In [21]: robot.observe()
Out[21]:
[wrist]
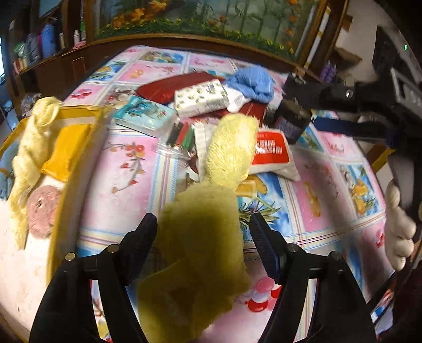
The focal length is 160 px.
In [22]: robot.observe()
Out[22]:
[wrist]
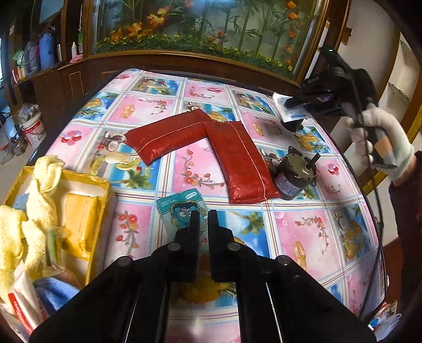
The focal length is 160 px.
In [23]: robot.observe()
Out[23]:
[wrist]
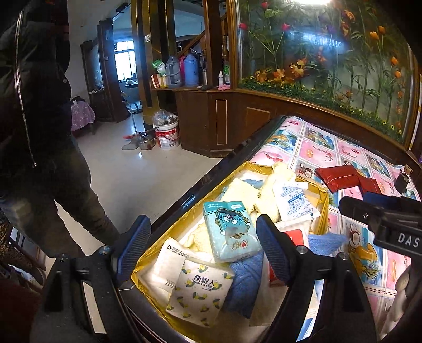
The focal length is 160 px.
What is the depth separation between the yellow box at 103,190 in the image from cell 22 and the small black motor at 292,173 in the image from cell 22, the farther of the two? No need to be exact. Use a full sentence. From the viewpoint, the small black motor at 292,173 in the image from cell 22 is farther than the yellow box at 103,190 in the image from cell 22 by approximately 4 cm.
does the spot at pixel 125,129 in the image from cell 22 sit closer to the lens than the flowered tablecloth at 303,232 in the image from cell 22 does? no
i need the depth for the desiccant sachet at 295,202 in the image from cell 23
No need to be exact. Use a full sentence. The desiccant sachet at 295,202 in the image from cell 23 sits 21 cm from the camera.
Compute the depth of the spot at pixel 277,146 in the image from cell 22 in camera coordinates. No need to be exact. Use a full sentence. From where the picture was taken, the spot at pixel 277,146 in the image from cell 22 is about 33 cm away.
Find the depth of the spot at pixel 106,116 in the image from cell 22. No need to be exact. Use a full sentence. The spot at pixel 106,116 in the image from cell 22 appears at a camera distance of 29 cm.
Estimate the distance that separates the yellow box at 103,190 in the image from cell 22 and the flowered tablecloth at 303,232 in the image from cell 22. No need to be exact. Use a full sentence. From the yellow box at 103,190 in the image from cell 22 to the flowered tablecloth at 303,232 in the image from cell 22 it is 29 cm.
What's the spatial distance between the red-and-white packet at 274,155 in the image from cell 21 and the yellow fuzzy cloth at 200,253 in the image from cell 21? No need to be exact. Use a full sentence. The distance separating the red-and-white packet at 274,155 in the image from cell 21 and the yellow fuzzy cloth at 200,253 in the image from cell 21 is roughly 13 cm.
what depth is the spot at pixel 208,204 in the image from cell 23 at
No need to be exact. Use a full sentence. The spot at pixel 208,204 in the image from cell 23 appears at a camera distance of 19 cm.
